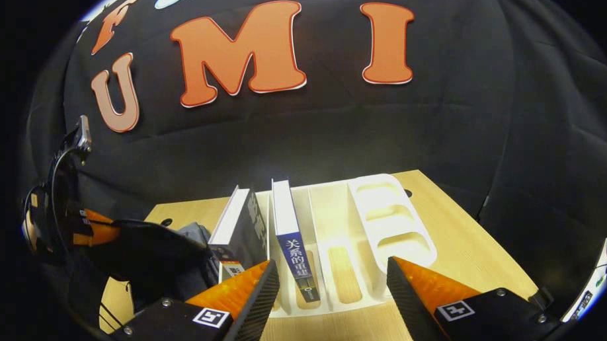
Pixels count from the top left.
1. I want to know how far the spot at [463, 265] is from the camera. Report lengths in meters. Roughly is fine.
approximately 0.33 meters
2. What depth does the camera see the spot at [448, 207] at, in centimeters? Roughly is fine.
approximately 53 centimeters
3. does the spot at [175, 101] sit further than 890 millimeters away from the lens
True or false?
false
